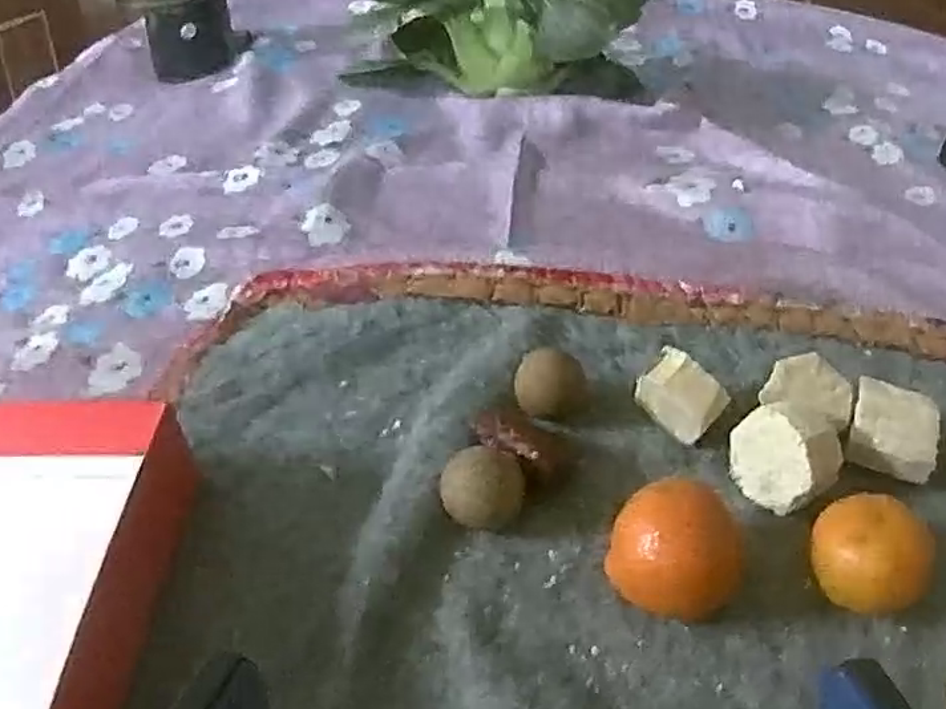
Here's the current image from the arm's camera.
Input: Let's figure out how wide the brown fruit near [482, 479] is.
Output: Approximately 2cm
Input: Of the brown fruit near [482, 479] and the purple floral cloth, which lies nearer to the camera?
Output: The brown fruit
